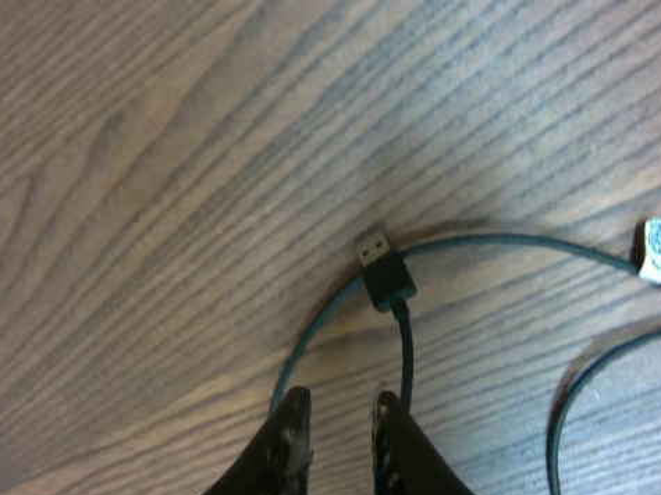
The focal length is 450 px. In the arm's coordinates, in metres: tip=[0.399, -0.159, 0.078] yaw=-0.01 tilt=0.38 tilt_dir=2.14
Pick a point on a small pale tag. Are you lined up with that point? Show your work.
Small pale tag: at (658, 270)
Spot straight below the gripper: (387, 313)
Gap right in the picture ~ 0.087 m
Gap up in the picture ~ 0.022 m
Picture right, in the arm's axes = (cos(yaw), sin(yaw)) = (cos(-0.01), sin(-0.01)) = (1.000, -0.010)
Picture up, in the arm's axes = (-sin(yaw), cos(yaw)) = (0.010, 1.000)
Move = gap right * picture right + gap up * picture up = 0.087 * (1.000, -0.010) + 0.022 * (0.010, 1.000) = (0.087, 0.021) m
Target = tip + move = (0.399, -0.159) + (0.087, 0.021) = (0.486, -0.138) m
Length of the move = sqrt(0.087**2 + 0.021**2) = 0.089 m
Lined up (within 0.02 m)? 0.089 >= 0.02, so no
